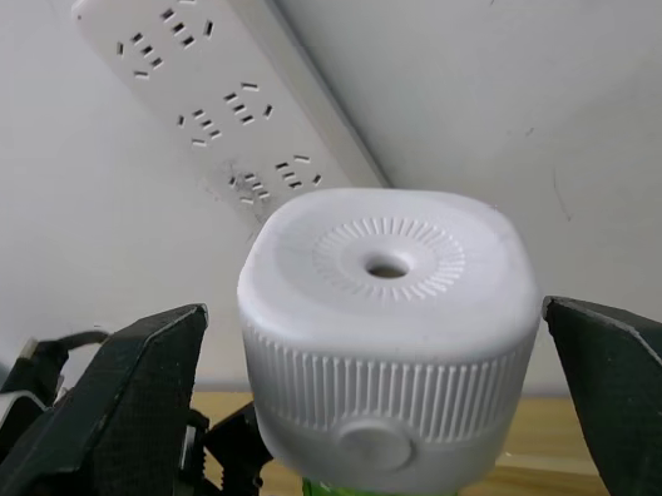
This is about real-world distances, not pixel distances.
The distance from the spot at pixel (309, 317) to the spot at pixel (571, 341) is 2.0 inches.
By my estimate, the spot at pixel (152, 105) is 9.9 inches from the camera.
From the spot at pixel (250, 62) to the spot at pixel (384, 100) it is 2.7 inches.
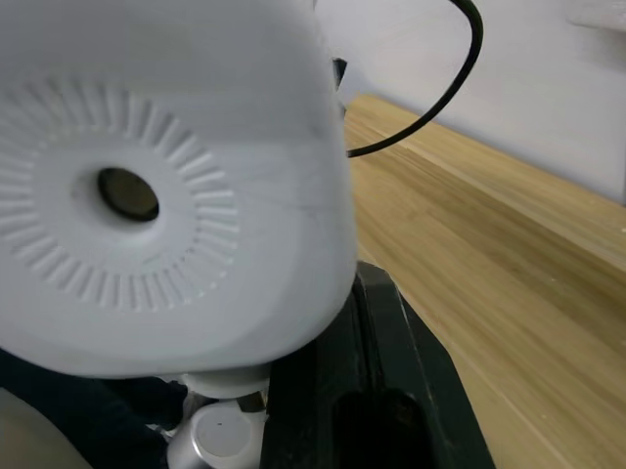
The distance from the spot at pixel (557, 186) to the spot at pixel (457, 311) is 6.6 inches.
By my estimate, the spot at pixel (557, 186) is 14.8 inches from the camera.
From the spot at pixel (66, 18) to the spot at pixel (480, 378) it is 13.1 inches.
